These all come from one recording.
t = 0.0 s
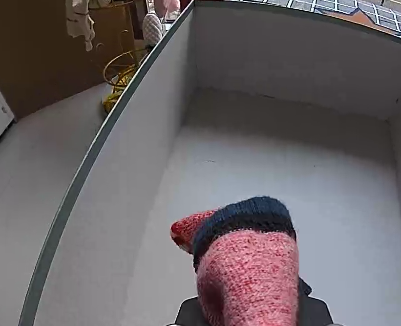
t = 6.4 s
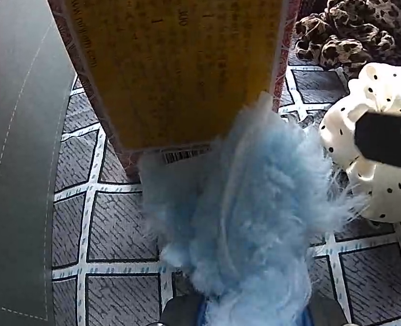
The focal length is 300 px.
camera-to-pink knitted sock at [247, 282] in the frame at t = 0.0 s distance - 7cm
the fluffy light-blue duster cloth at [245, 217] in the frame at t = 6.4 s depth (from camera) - 10cm
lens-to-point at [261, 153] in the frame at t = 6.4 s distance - 10cm
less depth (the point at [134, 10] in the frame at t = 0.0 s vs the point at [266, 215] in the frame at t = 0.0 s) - The point at [266, 215] in the frame at t = 0.0 s
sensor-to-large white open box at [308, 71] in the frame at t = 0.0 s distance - 25cm
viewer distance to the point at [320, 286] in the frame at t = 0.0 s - 17cm
